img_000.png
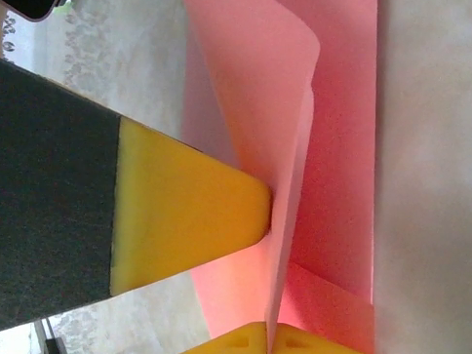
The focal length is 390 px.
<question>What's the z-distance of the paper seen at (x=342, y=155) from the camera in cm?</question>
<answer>8.7 cm</answer>
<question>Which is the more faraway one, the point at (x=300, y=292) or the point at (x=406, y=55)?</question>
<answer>the point at (x=300, y=292)</answer>
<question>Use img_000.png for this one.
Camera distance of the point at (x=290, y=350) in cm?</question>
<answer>7.3 cm</answer>
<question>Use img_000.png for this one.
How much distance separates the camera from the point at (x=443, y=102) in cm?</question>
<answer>6.8 cm</answer>
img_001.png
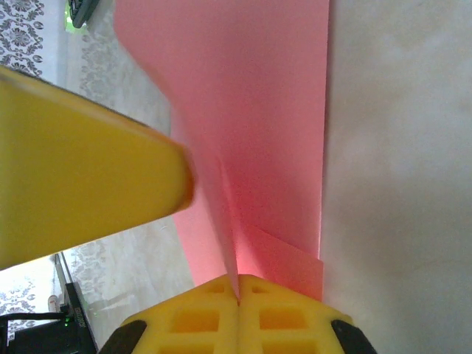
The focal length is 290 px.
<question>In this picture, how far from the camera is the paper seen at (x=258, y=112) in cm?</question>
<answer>9.8 cm</answer>
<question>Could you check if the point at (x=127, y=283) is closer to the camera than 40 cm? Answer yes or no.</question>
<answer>yes</answer>
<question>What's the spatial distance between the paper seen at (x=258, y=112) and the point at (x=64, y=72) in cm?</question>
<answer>58.6 cm</answer>
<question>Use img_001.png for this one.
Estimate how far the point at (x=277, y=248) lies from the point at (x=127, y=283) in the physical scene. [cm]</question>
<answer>16.6 cm</answer>
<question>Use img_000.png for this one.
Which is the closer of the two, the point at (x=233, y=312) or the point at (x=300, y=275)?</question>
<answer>the point at (x=300, y=275)</answer>
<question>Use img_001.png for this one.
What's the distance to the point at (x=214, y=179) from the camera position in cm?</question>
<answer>11.8 cm</answer>
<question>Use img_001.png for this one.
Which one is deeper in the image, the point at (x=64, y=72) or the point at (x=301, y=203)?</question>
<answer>the point at (x=64, y=72)</answer>
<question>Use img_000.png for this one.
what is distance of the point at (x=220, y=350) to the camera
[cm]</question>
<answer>7.4 cm</answer>
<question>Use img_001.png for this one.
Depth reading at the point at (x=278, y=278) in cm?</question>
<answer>9.0 cm</answer>
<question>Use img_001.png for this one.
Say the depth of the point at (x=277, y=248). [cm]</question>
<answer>9.1 cm</answer>
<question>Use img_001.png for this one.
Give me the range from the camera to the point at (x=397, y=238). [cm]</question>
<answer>6.4 cm</answer>
